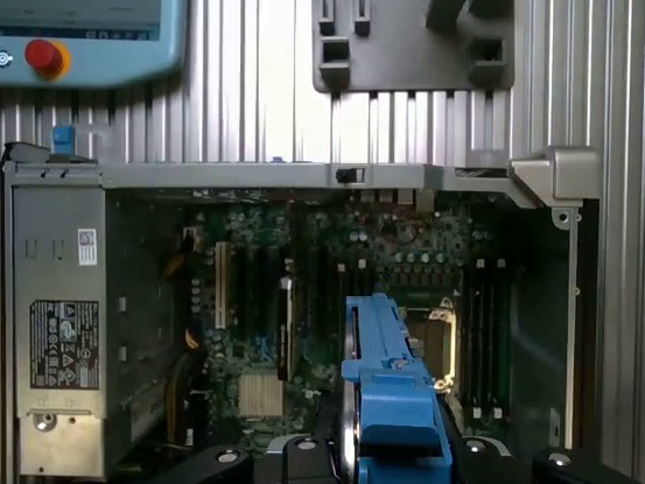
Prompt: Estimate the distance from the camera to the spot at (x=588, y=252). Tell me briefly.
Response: Close to 300 millimetres.

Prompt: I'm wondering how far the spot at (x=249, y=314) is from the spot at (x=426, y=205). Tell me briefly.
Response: Approximately 208 millimetres.

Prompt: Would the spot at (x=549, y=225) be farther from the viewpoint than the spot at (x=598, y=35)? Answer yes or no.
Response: no

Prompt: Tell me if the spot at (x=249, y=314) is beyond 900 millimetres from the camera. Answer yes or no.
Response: no

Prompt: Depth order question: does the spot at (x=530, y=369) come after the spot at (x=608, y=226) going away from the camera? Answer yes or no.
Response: no

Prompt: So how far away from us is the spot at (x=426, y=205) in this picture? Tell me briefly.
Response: Around 427 millimetres.

